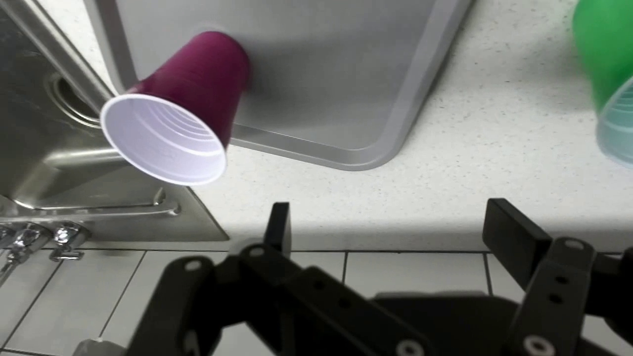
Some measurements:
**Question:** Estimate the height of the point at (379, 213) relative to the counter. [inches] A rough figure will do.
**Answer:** Relative to the counter, the height of the point at (379, 213) is 0 inches.

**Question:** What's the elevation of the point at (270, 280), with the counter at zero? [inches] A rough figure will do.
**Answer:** Measured up from the counter, the point at (270, 280) is at 10 inches.

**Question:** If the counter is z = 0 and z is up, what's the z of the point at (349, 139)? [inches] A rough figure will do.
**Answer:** Relative to the counter, the height of the point at (349, 139) is 0 inches.

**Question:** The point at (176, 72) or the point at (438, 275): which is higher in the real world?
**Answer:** Of the point at (176, 72) and the point at (438, 275), the point at (176, 72) is higher.

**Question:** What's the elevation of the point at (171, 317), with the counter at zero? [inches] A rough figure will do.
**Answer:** The point at (171, 317) is 11 inches above the counter.

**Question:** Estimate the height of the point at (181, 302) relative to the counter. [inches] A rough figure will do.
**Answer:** Relative to the counter, the height of the point at (181, 302) is 10 inches.

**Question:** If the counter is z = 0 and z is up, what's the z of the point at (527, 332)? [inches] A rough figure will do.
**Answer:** The point at (527, 332) is 10 inches above the counter.

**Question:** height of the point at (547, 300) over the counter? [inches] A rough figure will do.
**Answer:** The point at (547, 300) is 10 inches above the counter.

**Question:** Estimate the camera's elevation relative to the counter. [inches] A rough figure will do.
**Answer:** The lens's height over the counter is 12 inches.

